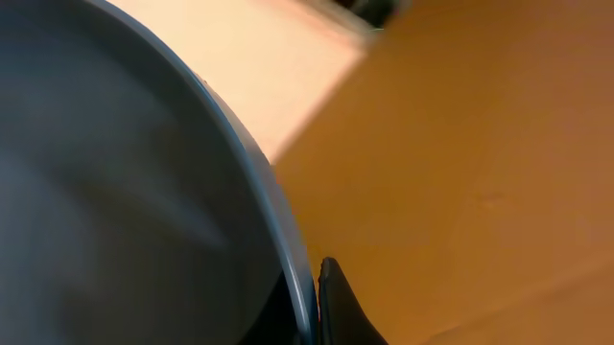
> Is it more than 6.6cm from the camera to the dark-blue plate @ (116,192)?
Yes.
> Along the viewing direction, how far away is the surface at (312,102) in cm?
55.2
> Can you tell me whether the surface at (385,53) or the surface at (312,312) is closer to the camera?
surface at (312,312)
